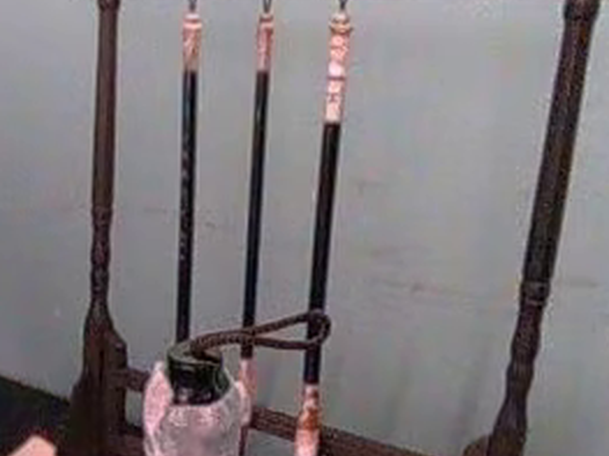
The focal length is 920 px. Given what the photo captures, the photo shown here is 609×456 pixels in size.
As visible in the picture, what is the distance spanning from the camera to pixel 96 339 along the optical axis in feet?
1.81

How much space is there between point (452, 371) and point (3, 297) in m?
0.41

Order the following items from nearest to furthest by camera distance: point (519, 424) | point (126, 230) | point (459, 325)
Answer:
point (519, 424)
point (459, 325)
point (126, 230)

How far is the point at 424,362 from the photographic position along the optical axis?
1.961 ft

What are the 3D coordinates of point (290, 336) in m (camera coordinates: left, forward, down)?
(0.011, 0.649, 0.077)

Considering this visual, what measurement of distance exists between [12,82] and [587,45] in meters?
0.48

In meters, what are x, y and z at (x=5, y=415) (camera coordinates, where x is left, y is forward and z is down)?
(0.247, 0.722, 0.155)

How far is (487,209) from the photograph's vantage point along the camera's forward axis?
562 millimetres

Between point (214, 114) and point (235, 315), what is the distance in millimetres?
145

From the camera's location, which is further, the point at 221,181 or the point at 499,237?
the point at 221,181

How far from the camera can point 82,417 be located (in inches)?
21.81

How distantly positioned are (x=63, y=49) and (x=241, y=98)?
16.7cm

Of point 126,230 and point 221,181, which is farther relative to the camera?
point 126,230

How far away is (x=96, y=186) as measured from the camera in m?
0.54

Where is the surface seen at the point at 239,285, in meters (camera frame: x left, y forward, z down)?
(0.047, 0.659, 0.042)

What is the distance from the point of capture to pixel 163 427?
12.0 centimetres

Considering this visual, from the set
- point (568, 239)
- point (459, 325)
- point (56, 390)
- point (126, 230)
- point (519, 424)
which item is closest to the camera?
point (519, 424)

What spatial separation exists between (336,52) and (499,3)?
0.438 ft

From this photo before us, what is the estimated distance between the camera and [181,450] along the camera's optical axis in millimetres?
120

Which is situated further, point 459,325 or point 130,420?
point 130,420

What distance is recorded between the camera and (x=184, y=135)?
0.49m

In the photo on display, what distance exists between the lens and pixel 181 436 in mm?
119

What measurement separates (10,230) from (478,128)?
41.6 centimetres
